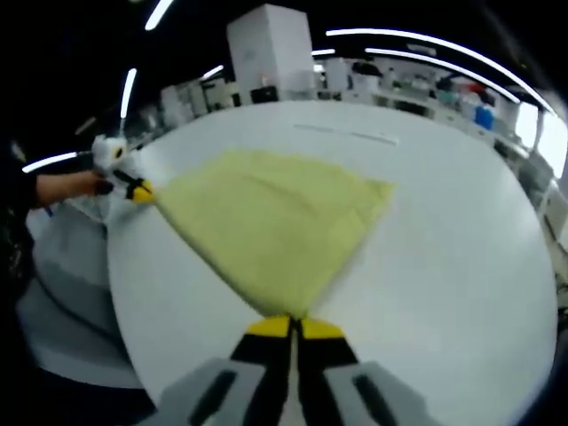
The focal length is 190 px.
What's the depth of the point at (226, 312) in this frame? In inches, please. Just the number. 5.3
Is the point at (271, 184) or the point at (224, 234) the nearer one? point at (224, 234)
Camera-to-point at (414, 132) range? In inches, please. Just the number. 16.7
Give me the depth of the point at (322, 333). In inches, please. Just the number. 3.5
Pick the farther one: the point at (433, 213) or the point at (360, 161). point at (360, 161)
Tell me the distance between the point at (360, 161) and the point at (414, 132). In inches, please. Just the number. 13.7
What's the 3D distance the point at (322, 333) to the point at (224, 234)? In inches, please. Just the number. 6.0
